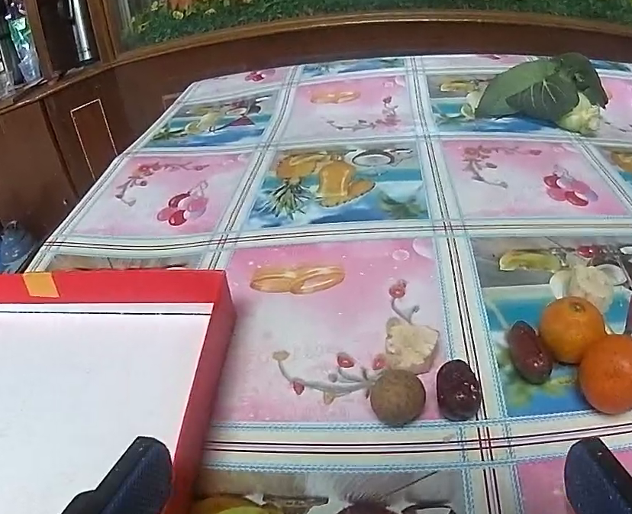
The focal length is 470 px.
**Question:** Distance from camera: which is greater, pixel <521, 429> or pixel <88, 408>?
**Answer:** Pixel <88, 408>

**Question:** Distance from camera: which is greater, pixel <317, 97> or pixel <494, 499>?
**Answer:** Pixel <317, 97>

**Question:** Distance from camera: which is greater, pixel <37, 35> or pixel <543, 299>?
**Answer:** Pixel <37, 35>

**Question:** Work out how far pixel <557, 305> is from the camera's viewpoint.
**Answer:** 0.190 metres

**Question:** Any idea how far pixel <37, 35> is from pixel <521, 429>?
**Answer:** 1.649 metres

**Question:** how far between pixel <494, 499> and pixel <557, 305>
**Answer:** 0.091 metres

